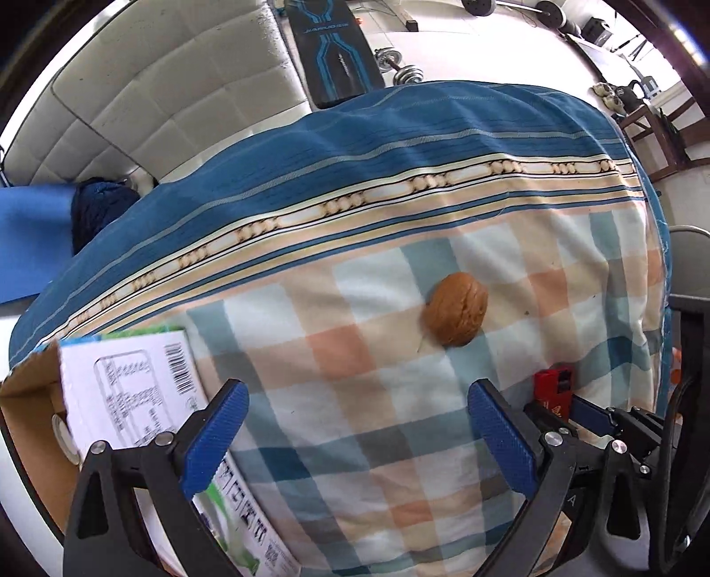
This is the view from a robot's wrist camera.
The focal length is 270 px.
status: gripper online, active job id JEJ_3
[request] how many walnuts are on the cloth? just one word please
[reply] one
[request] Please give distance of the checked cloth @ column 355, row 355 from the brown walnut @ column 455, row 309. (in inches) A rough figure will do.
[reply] 2 inches
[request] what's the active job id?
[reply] the active job id is JEJ_3.
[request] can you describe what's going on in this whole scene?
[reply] a walnut sits on a checked cloth with a blue striped border, with two dark gripper fingers with blue pads reaching in from the bottom. there's a white printed package and some cardboard at the lower left, and a small red object near the right finger. behind the table you can see a pale quilted seat and some dumbbells on a light floor.
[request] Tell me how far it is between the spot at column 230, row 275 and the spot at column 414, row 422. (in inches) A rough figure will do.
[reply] 5 inches
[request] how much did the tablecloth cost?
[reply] i can't tell what the tablecloth cost from a photo.
